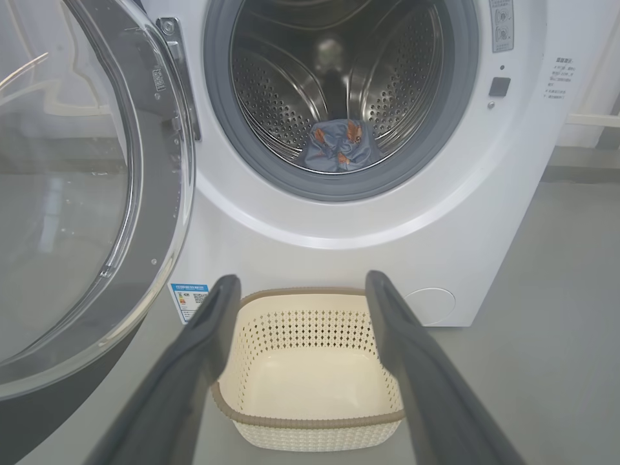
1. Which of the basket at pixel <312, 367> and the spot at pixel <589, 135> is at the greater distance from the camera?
the spot at pixel <589, 135>
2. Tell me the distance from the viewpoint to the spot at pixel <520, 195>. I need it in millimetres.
around 435 millimetres
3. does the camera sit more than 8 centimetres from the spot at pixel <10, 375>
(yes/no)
yes
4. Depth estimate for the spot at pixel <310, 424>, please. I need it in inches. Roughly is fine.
around 13 inches
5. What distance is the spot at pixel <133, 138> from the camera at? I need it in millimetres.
around 284 millimetres
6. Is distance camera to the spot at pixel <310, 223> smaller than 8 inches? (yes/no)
no
